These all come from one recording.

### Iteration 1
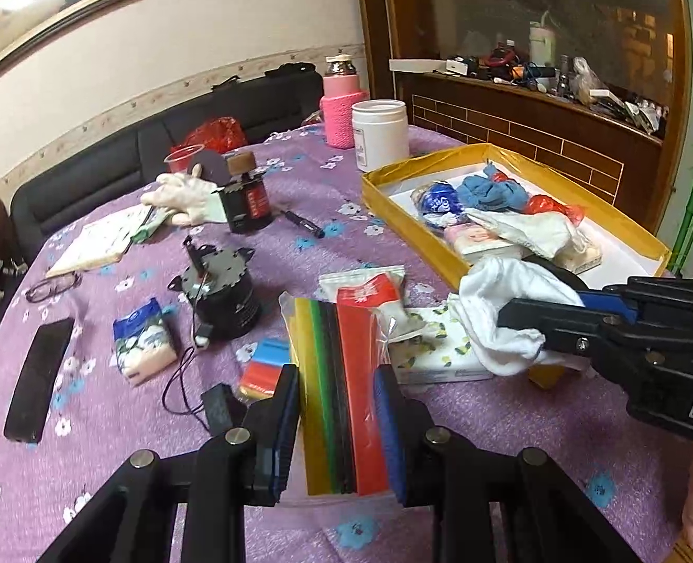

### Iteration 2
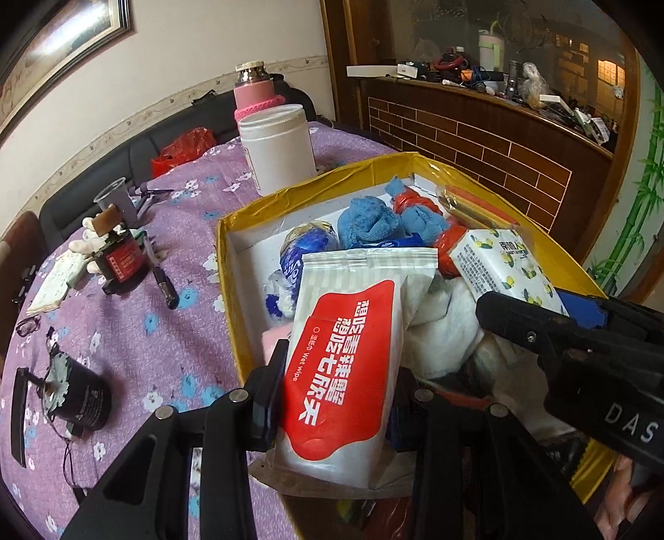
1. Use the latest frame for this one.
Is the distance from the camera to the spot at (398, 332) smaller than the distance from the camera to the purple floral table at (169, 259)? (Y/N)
Y
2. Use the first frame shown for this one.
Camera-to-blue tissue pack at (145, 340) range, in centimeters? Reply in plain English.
The blue tissue pack at (145, 340) has a depth from the camera of 22.8 centimeters.
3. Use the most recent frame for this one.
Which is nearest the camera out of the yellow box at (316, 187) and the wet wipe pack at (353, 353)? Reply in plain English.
Comparing the yellow box at (316, 187) with the wet wipe pack at (353, 353), the nearer to the camera is the wet wipe pack.
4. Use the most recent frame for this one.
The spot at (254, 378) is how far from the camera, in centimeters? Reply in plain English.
The distance between the lens and the spot at (254, 378) is 8.8 centimeters.
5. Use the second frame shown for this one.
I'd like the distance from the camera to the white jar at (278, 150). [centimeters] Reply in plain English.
Looking through the camera, the white jar at (278, 150) is about 26.1 centimeters away.
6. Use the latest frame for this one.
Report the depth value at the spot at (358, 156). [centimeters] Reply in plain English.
The depth of the spot at (358, 156) is 34.3 centimeters.
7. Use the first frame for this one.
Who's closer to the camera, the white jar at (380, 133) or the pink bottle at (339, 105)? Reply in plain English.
Of the white jar at (380, 133) and the pink bottle at (339, 105), the shallower in depth is the white jar.
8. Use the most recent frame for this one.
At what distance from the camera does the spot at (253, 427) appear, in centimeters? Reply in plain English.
The spot at (253, 427) appears at a camera distance of 6.6 centimeters.
